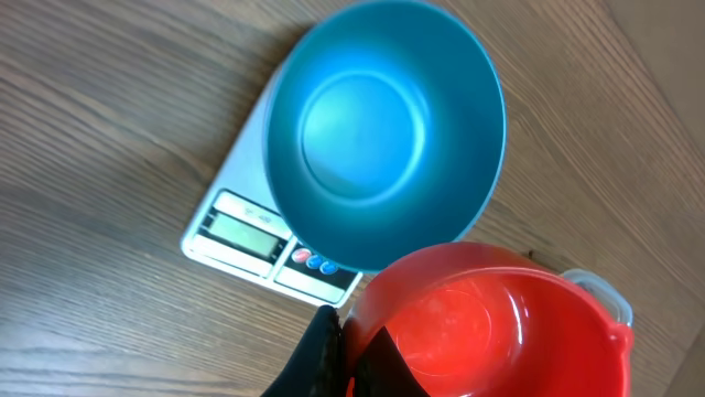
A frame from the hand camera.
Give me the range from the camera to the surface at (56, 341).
roughly 0.261 m

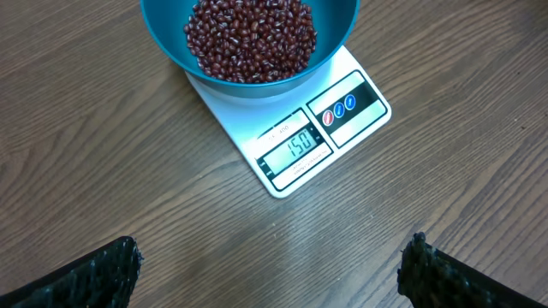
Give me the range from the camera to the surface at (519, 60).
roughly 0.317 m

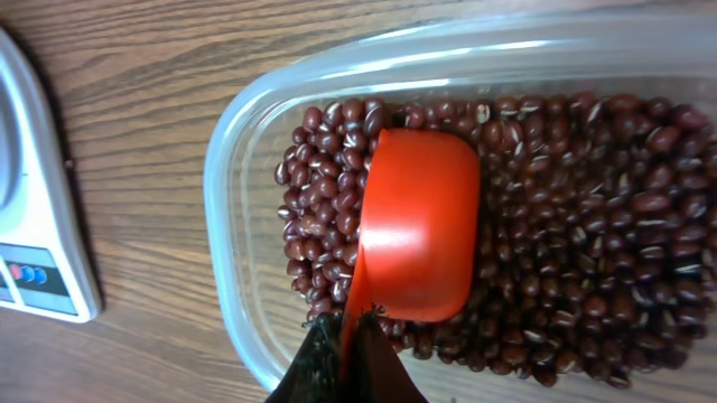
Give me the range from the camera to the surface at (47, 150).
roughly 0.228 m

